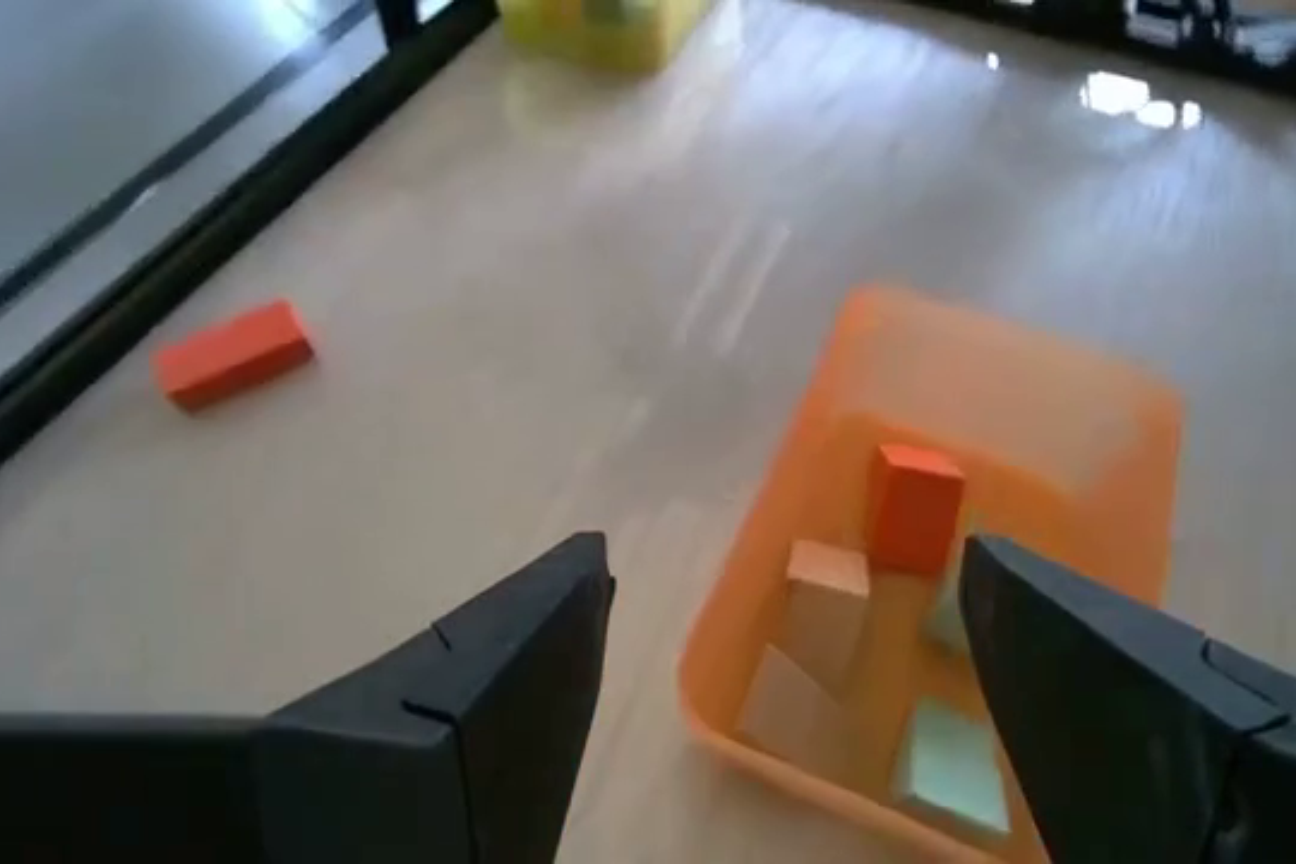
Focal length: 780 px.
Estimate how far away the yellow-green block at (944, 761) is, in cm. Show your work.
Real size ≈ 3.1 cm
Endpoints: (903, 749), (1002, 779)
Apparent size = √((1002 - 903)² + (779 - 749)²) = 103 px
Distance from the camera = focal length · real size / apparent size = 780 · 3.1 / 103 = 23.5 cm
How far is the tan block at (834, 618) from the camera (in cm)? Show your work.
Real size ≈ 2.7 cm
Endpoints: (784, 609), (862, 624)
Apparent size = √((862 - 784)² + (624 - 609)²) = 79 px
Distance from the camera = focal length · real size / apparent size = 780 · 2.7 / 79 = 26.7 cm
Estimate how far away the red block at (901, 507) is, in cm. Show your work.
Real size ≈ 3.4 cm
Endpoints: (870, 502), (957, 518)
Apparent size = √((957 - 870)² + (518 - 502)²) = 88 px
Distance from the camera = focal length · real size / apparent size = 780 · 3.4 / 88 = 30.1 cm
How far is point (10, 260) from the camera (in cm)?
153.5
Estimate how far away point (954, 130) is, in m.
0.471
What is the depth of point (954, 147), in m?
0.462
